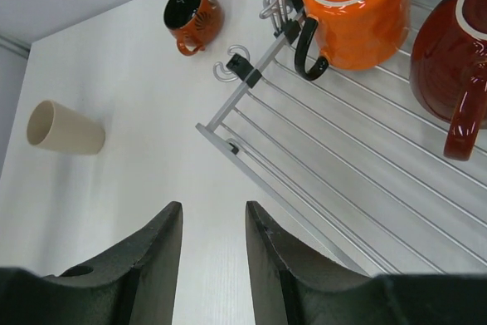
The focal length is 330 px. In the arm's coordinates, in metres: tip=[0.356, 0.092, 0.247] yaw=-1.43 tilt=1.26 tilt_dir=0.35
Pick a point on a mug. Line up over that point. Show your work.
Mug: pixel (449, 56)
Going straight down, the gripper lands at: (334, 244)
Error right in the image ≈ 0.119 m
Error up in the image ≈ 0.121 m
Image right, in the arm's axes = (cos(yaw), sin(yaw)) = (cos(-1.43), sin(-1.43)) = (0.140, -0.990)
Image up, in the arm's axes = (-sin(yaw), cos(yaw)) = (0.990, 0.140)
Move = error right · image right + error up · image up = 0.119 · (0.140, -0.990) + 0.121 · (0.990, 0.140) = (0.136, -0.101) m
New position = tip + move = (0.356, 0.092) + (0.136, -0.101) = (0.492, -0.009) m
Length of the move = √(0.136² + (-0.101)²) = 0.169 m
Lined up already (within 0.02 m)? 0.169 ≥ 0.02, so no
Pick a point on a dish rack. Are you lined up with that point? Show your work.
Dish rack: pixel (343, 148)
Going straight down, the gripper lands at: (334, 244)
Error right in the image ≈ 0.022 m
Error up in the image ≈ 0.100 m
Image right, in the arm's axes = (cos(yaw), sin(yaw)) = (cos(-1.43), sin(-1.43)) = (0.140, -0.990)
Image up, in the arm's axes = (-sin(yaw), cos(yaw)) = (0.990, 0.140)
Move = error right · image right + error up · image up = 0.022 · (0.140, -0.990) + 0.100 · (0.990, 0.140) = (0.102, -0.008) m
New position = tip + move = (0.356, 0.092) + (0.102, -0.008) = (0.458, 0.084) m
Length of the move = √(0.102² + (-0.008)²) = 0.102 m
Lined up (within 0.02 m)? 0.102 ≥ 0.02, so no
